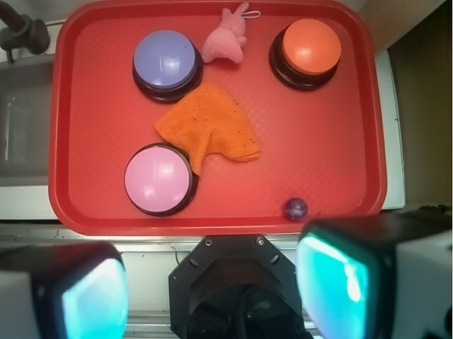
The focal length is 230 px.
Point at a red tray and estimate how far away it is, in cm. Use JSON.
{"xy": [354, 106], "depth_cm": 29.2}
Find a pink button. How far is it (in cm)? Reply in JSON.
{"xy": [160, 177], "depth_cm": 24.7}
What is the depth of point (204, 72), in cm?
29.0
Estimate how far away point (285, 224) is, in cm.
26.7
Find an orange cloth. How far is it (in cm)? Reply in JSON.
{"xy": [208, 130], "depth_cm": 24.7}
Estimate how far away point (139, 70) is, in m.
0.258
